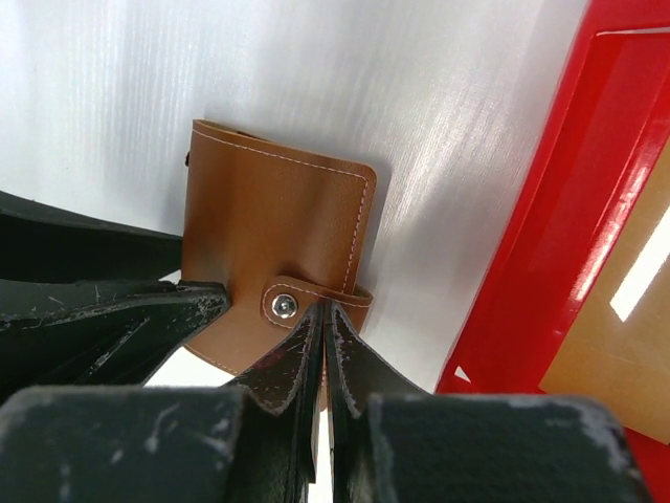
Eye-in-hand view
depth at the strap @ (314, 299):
15.2 cm
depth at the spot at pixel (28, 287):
11.2 cm
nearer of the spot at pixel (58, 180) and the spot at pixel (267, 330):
the spot at pixel (267, 330)
